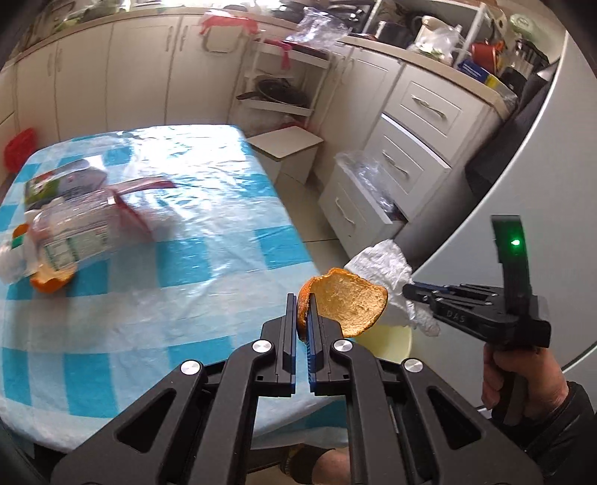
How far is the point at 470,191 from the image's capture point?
22.99 inches

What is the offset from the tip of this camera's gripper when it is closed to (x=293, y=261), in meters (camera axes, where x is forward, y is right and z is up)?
(0.113, -0.003, 0.015)

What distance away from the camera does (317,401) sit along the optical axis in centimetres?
15.0

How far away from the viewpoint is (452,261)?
391mm

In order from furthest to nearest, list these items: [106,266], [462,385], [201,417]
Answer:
[462,385], [106,266], [201,417]

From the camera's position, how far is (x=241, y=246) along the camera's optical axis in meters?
0.237

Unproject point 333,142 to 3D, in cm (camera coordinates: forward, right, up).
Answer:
(93.3, 15.8, 44.0)

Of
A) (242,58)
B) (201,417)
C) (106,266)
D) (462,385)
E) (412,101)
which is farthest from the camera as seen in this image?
(242,58)

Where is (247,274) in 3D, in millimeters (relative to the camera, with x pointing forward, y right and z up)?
(217, -48, -30)

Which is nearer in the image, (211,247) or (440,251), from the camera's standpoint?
(211,247)

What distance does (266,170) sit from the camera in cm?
79.4

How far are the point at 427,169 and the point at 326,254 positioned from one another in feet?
1.572

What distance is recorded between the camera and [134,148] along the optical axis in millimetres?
291

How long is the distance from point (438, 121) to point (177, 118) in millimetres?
1204

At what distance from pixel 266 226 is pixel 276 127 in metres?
0.959

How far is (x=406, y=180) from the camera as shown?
628 millimetres

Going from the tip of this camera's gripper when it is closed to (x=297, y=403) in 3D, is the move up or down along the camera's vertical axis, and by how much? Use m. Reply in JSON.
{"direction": "down", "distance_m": 0.089}

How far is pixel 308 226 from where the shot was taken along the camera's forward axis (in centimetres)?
93.6

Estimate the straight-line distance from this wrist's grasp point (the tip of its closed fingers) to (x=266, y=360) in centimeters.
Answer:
5.9

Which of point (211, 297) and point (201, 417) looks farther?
point (211, 297)

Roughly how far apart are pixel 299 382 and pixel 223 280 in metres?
0.113

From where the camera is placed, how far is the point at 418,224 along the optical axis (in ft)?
2.181

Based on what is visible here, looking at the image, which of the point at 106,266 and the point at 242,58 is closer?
the point at 106,266

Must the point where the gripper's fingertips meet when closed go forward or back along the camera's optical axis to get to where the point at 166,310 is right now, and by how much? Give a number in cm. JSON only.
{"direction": "forward", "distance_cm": 3.6}

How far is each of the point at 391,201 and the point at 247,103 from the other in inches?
29.08

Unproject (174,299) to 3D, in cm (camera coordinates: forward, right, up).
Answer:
(17.6, -10.7, -4.9)

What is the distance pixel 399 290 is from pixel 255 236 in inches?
7.00
